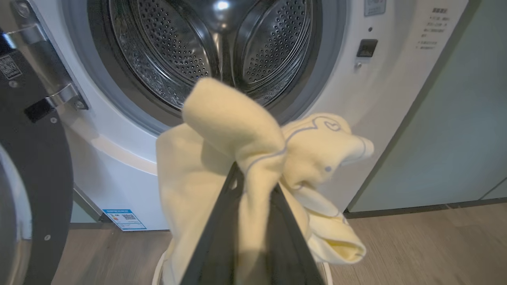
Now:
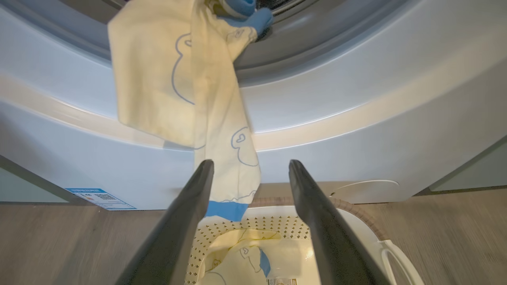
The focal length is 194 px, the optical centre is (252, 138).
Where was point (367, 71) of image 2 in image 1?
hidden
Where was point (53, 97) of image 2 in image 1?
[133, 151]
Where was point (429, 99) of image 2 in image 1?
hidden
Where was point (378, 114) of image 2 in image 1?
hidden
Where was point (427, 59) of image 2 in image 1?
hidden
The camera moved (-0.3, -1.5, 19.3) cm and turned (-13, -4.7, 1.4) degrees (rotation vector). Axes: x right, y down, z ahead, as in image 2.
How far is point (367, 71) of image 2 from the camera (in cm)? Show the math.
Match in image 1: hidden, so can't triangulate
Depth by eye ≈ 15.5 cm
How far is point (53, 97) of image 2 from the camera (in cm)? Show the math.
Match in image 1: (133, 151)
Lens distortion: too large to triangulate
Depth by eye ≈ 17.0 cm
